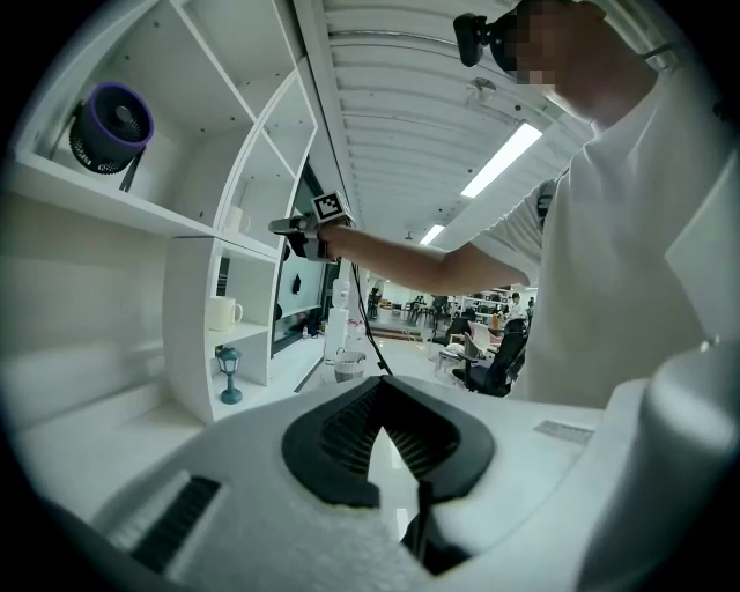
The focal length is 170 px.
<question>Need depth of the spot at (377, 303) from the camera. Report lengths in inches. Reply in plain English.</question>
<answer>Seen from the camera, the spot at (377, 303) lies at a depth of 177.7 in.</answer>
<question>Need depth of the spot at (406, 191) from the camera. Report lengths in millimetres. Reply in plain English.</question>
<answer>From the viewpoint of this photo, the spot at (406, 191) is 2602 mm away.</answer>
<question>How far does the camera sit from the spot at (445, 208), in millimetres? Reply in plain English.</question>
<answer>The estimated depth of the spot at (445, 208) from the camera is 2887 mm.</answer>
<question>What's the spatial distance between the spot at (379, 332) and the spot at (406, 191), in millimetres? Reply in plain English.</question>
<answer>The estimated distance from the spot at (406, 191) to the spot at (379, 332) is 3224 mm.</answer>
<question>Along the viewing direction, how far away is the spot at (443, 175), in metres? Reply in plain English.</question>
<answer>Measured from the camera, the spot at (443, 175) is 2.036 m away.</answer>
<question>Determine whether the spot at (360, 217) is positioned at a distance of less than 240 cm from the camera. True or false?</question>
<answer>False.</answer>
